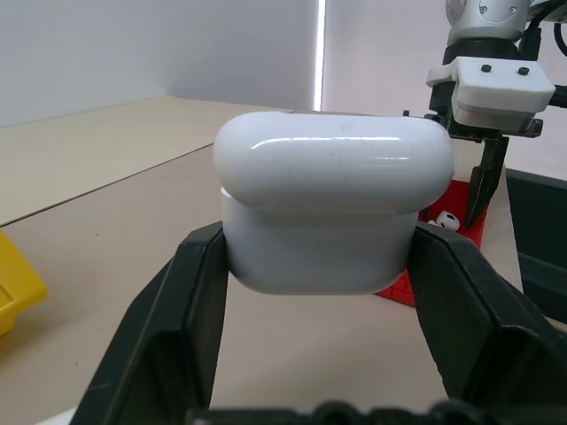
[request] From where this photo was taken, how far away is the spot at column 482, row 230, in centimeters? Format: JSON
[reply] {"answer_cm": 27.4}
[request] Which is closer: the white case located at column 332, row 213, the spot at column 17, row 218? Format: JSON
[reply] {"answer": "white case located at column 332, row 213"}
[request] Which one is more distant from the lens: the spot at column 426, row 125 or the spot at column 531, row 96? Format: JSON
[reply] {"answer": "spot at column 531, row 96"}
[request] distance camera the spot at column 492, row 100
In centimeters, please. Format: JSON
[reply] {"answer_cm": 18.6}
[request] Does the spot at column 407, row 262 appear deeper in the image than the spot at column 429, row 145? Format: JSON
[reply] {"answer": true}
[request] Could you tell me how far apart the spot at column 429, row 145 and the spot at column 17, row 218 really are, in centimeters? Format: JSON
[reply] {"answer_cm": 34.8}
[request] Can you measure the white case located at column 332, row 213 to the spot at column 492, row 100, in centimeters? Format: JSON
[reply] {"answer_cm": 16.2}
